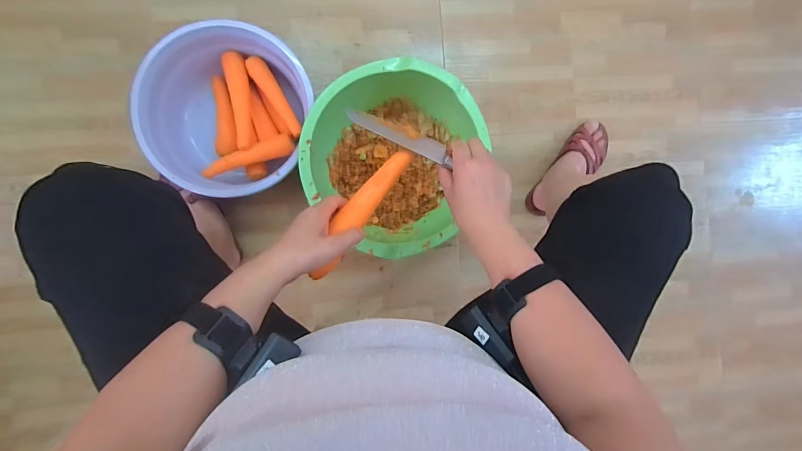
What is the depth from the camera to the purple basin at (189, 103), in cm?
68.8
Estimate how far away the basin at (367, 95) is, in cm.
71.3
